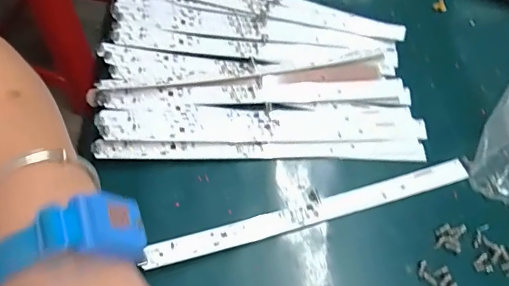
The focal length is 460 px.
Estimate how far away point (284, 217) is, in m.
0.369
